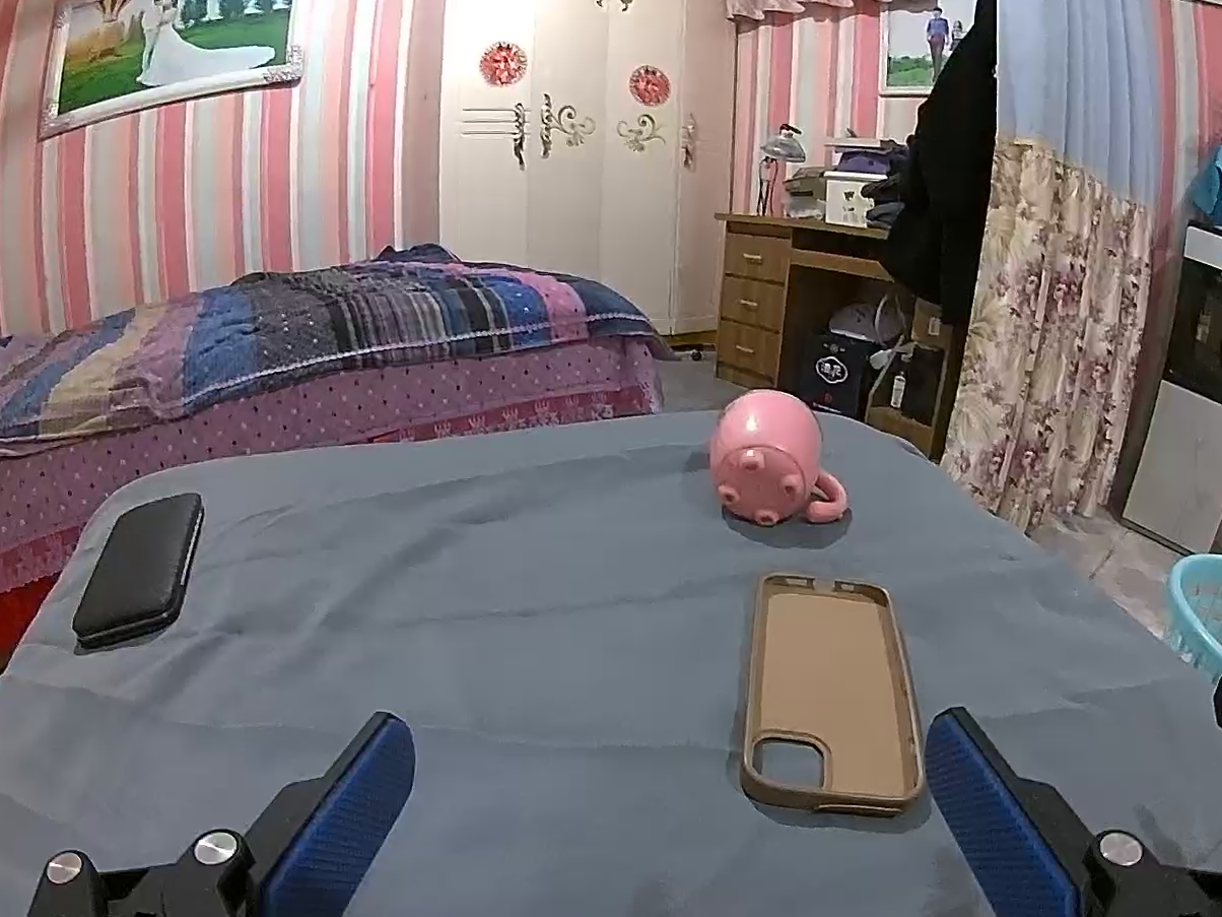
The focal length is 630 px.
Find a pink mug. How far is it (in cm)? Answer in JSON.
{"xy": [766, 468], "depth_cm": 39.2}
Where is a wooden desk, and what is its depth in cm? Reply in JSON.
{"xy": [798, 304], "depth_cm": 232.7}
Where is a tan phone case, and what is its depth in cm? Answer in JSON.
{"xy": [831, 693], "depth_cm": 27.5}
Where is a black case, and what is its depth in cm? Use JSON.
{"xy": [141, 568], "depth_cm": 29.6}
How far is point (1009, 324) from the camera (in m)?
1.051
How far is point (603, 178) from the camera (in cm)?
254.1
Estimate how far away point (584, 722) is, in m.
0.256
